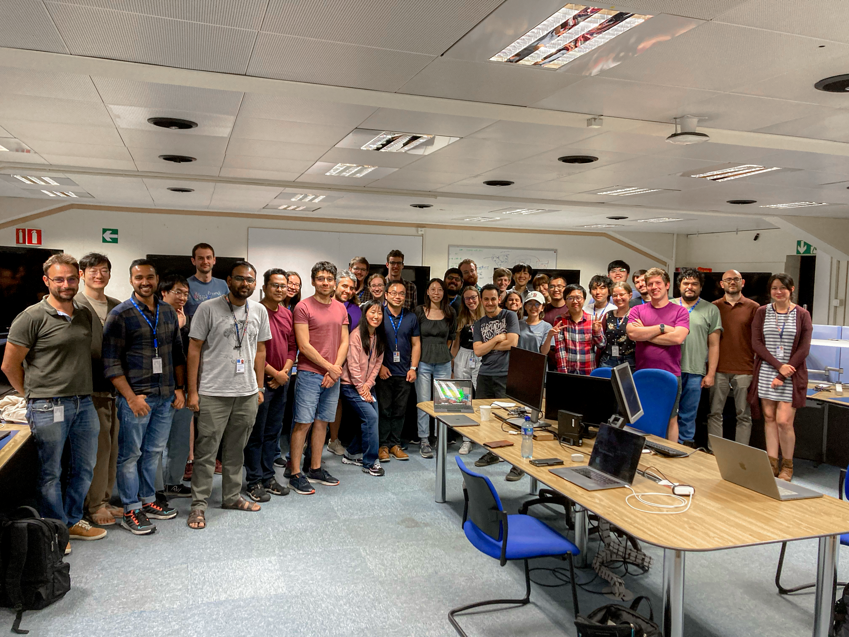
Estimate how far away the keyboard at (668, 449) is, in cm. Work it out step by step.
Endpoints: (645, 441), (687, 456)
Real size: about 25.1 cm
Apparent size = sqrt((687 - 645)^2 + (456 - 441)^2) = 45 px
Focal length: about 600 px
Depth = focal length * real size / apparent size = 600 * 25.1 / 45 = 334.7 cm
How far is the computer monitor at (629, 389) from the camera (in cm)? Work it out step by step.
Endpoints: (617, 365), (634, 422)
Real size: about 32.4 cm
Apparent size = sqrt((634 - 617)^2 + (422 - 365)^2) = 59 px
Depth = focal length * real size / apparent size = 600 * 32.4 / 59 = 329.5 cm
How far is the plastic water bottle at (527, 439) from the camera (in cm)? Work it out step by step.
Endpoints: (527, 415), (527, 458)
Real size: about 24.1 cm
Apparent size = 458 - 415 = 43 px
Depth = focal length * real size / apparent size = 600 * 24.1 / 43 = 336.3 cm
